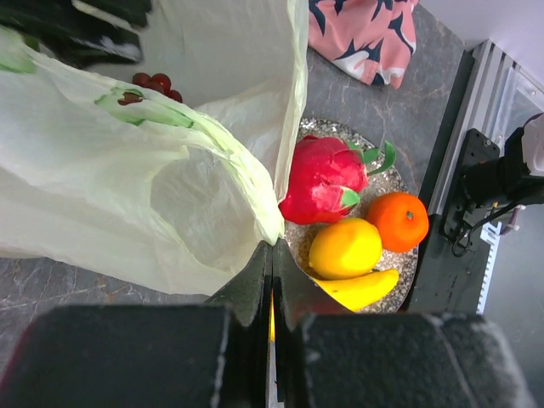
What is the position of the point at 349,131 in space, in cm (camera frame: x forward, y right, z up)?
(43.5, 9.5, 9.6)

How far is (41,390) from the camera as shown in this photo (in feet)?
0.095

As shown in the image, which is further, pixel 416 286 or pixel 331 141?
pixel 416 286

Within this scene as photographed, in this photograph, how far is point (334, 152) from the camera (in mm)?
325

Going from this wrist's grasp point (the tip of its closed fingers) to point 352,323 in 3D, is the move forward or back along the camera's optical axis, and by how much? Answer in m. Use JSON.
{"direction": "back", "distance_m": 0.116}

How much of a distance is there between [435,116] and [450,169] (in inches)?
3.54

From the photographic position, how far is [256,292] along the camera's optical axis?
8.8cm

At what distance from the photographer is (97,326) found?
33 mm

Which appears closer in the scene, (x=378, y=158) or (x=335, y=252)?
(x=335, y=252)

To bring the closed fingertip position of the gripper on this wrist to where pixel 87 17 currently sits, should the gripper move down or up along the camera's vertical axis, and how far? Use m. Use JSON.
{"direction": "up", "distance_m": 0.134}

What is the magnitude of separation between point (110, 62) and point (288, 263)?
218 mm

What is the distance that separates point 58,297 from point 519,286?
632mm

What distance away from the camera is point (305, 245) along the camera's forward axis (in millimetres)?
387

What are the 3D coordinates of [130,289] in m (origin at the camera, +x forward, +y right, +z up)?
(0.327, -0.145, -0.083)

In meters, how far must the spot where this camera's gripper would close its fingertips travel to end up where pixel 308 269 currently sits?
0.242

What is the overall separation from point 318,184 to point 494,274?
14.90 inches

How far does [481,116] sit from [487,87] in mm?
64

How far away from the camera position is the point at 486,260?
50.4 centimetres

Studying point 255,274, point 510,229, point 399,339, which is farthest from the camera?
point 510,229

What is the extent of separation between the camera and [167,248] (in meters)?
0.199

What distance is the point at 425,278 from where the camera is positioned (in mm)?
460

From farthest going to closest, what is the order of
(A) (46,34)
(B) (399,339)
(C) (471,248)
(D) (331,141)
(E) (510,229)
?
(E) (510,229), (C) (471,248), (D) (331,141), (A) (46,34), (B) (399,339)

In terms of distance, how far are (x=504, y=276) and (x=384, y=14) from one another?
0.433m

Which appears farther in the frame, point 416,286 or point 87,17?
point 416,286

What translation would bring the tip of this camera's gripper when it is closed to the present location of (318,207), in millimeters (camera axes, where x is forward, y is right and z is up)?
(165, 41, 16)

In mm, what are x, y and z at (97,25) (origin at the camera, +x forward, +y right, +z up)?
(210, -114, 114)

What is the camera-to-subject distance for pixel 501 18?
58.2 centimetres
